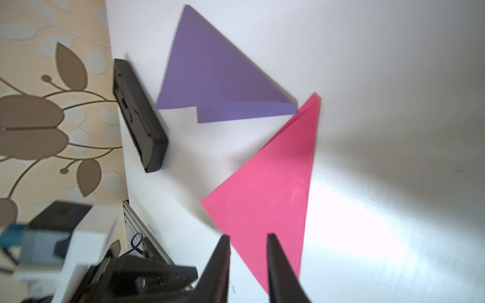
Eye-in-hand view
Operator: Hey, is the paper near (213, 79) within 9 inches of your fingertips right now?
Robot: yes
